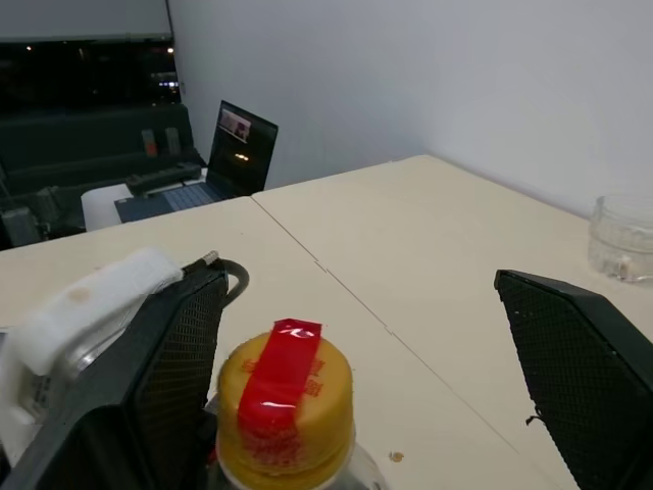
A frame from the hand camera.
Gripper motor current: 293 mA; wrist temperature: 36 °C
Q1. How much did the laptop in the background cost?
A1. The photo can't tell me its price.

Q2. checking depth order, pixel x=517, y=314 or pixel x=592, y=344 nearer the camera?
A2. Pixel x=592, y=344 is the nearer one.

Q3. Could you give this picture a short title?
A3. Capped bottle between gripper jaws

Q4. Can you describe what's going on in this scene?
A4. Two dark, textured gripper fingers reach over a pale cream tabletop, with a bottle top close to the left one. A clear glass container sits near the right edge, by a plain light wall. In the background, an open laptop stands near a dark window with a few lights showing.

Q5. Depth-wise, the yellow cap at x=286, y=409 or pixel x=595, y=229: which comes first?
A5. Should be the yellow cap at x=286, y=409.

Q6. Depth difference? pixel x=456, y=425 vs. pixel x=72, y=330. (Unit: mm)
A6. My estimate is 209 mm.

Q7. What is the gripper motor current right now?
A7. 293 mA

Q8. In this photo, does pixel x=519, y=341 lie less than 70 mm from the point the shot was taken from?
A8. no

